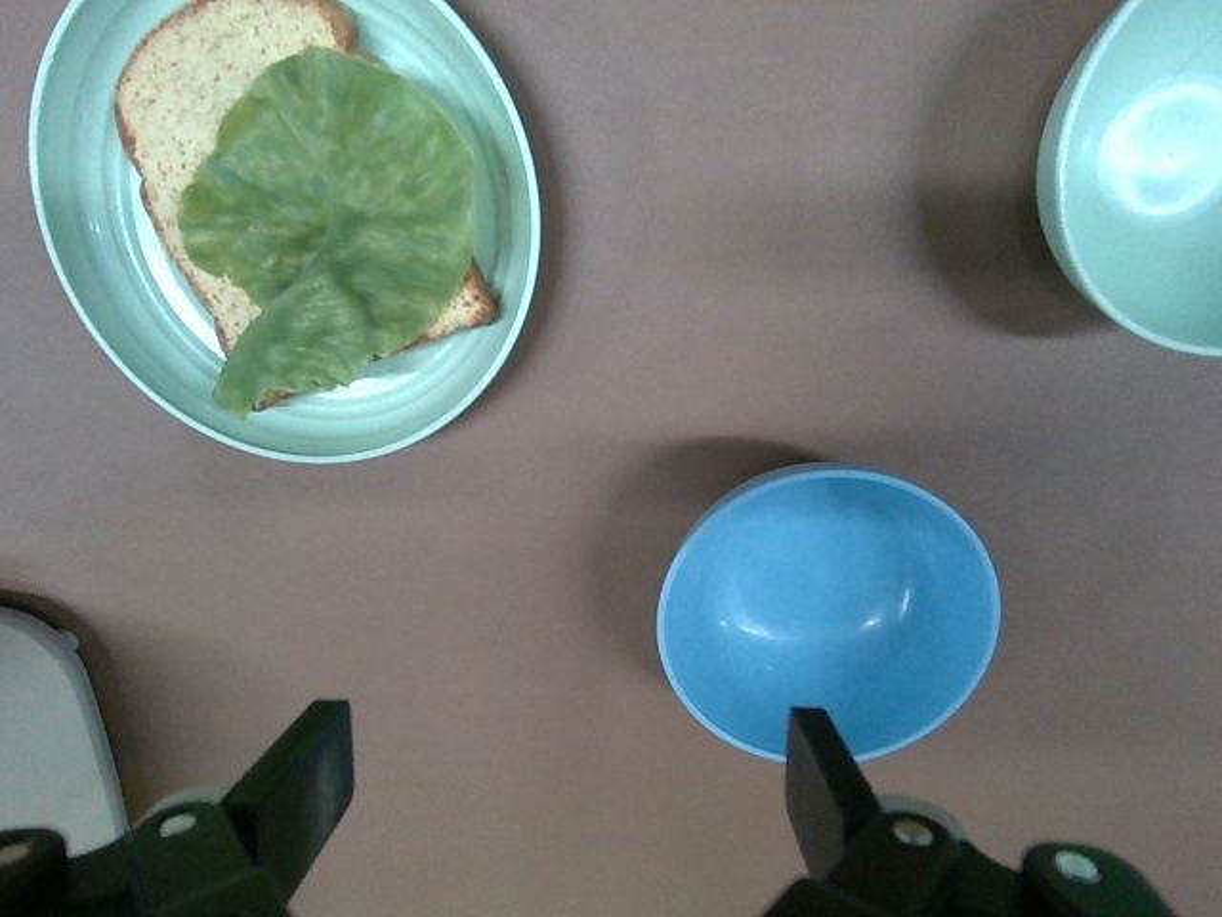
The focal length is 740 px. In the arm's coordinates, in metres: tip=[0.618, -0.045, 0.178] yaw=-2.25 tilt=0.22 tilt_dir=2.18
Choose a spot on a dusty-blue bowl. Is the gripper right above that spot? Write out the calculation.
Dusty-blue bowl: at (827, 608)
Spot straight below the gripper: (618, 482)
Offset right in the picture: about 0.096 m
Offset up in the picture: about -0.059 m
Picture right, in the arm's axes = (cos(yaw), sin(yaw)) = (cos(-2.25), sin(-2.25)) = (-0.628, -0.778)
Picture up, in the arm's axes = (-sin(yaw), cos(yaw)) = (0.778, -0.628)
Move = offset right * picture right + offset up * picture up = 0.096 * (-0.628, -0.778) + (-0.059) * (0.778, -0.628) = (-0.106, -0.038) m
Target = tip + move = (0.618, -0.045) + (-0.106, -0.038) = (0.512, -0.083) m
Length of the move = sqrt((-0.106)^2 + (-0.038)^2) = 0.113 m
Lined up (within 0.02 m)? 0.113 >= 0.02, so no
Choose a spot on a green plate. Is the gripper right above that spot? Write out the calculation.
Green plate: at (58, 230)
Spot straight below the gripper: (618, 482)
Offset right in the picture: about -0.219 m
Offset up in the picture: about 0.115 m
Picture right, in the arm's axes = (cos(yaw), sin(yaw)) = (cos(-2.25), sin(-2.25)) = (-0.628, -0.778)
Picture up, in the arm's axes = (-sin(yaw), cos(yaw)) = (0.778, -0.628)
Move = offset right * picture right + offset up * picture up = -0.219 * (-0.628, -0.778) + 0.115 * (0.778, -0.628) = (0.227, 0.098) m
Target = tip + move = (0.618, -0.045) + (0.227, 0.098) = (0.845, 0.053) m
Length of the move = sqrt(0.227^2 + 0.098^2) = 0.247 m
Lined up (within 0.02 m)? 0.247 >= 0.02, so no
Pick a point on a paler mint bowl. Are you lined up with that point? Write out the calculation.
Paler mint bowl: at (1146, 172)
Spot straight below the gripper: (618, 482)
Offset right in the picture: about 0.201 m
Offset up in the picture: about 0.126 m
Picture right, in the arm's axes = (cos(yaw), sin(yaw)) = (cos(-2.25), sin(-2.25)) = (-0.628, -0.778)
Picture up, in the arm's axes = (-sin(yaw), cos(yaw)) = (0.778, -0.628)
Move = offset right * picture right + offset up * picture up = 0.201 * (-0.628, -0.778) + 0.126 * (0.778, -0.628) = (-0.028, -0.236) m
Target = tip + move = (0.618, -0.045) + (-0.028, -0.236) = (0.590, -0.281) m
Length of the move = sqrt((-0.028)^2 + (-0.236)^2) = 0.238 m
Lined up (within 0.02 m)? 0.238 >= 0.02, so no
